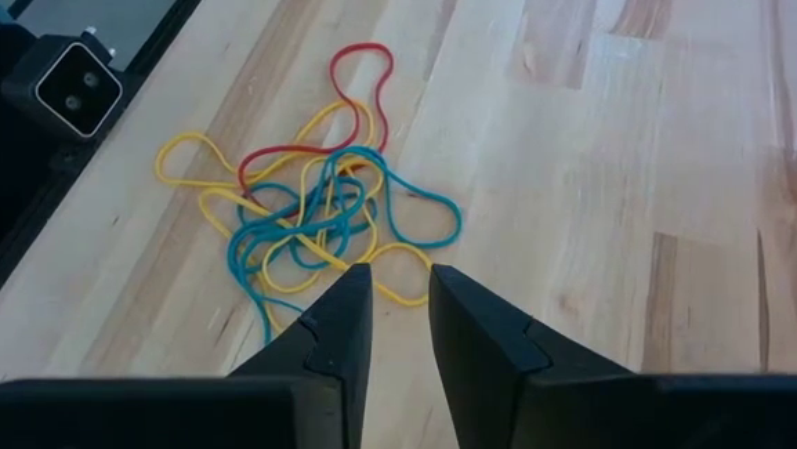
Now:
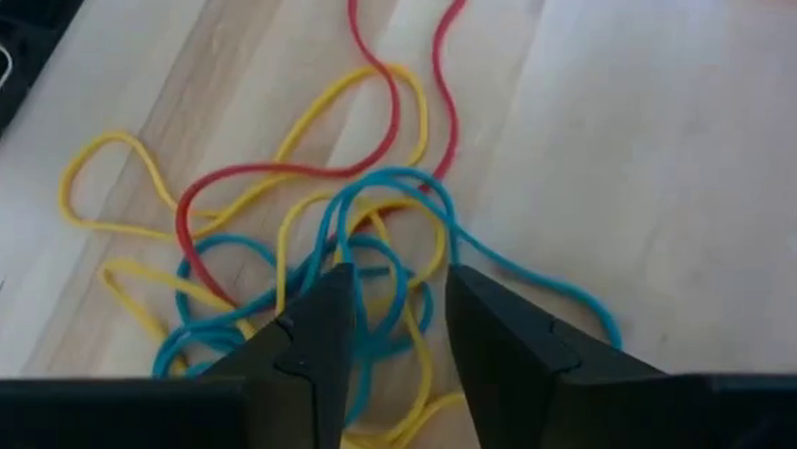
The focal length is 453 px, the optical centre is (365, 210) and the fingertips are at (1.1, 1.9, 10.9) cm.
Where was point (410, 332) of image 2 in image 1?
[368, 220]
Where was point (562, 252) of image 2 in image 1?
[438, 182]
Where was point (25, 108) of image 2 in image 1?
[122, 121]
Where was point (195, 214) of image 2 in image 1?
[247, 173]
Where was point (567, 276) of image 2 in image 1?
[440, 191]
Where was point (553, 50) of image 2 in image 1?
[434, 96]
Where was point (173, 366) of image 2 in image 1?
[239, 248]
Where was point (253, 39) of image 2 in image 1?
[274, 86]
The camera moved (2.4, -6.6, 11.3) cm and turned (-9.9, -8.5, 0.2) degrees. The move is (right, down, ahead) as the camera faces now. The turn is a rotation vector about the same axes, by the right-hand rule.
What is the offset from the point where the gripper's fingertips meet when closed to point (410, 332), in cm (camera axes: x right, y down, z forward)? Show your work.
Same point in image 1: (368, 220)
Lens distortion: small
Without the rotation = (368, 220) rotated by (9.9, 8.5, -0.2) degrees = (436, 141)
Parallax in y = 141 − 332 = -191 px
Pixels from centre = 141 − 210 = -69 px
Depth = (focal length × move down − pixels from centre × move ahead) / parallax = (453 × (-6.6) − (-69) × 11.3) / (-191) = (-2989.8 − (-779.7)) / (-191) = -2210.1 / (-191) = 11.6 cm
Right of the camera = (x − centre x) × depth / focal length = (410 − 365) × 11.6 / 453 = 1.2 cm
Down from the camera = (y − centre y) × depth / focal length = (332 − 210) × 11.6 / 453 = 3.1 cm
Offset = (right, down, depth) − fingertips = (1.2, 3.1, 11.6) − (1.1, 1.9, 10.9) = (0.1, 1.2, 0.7) cm
Between the fingers? maybe
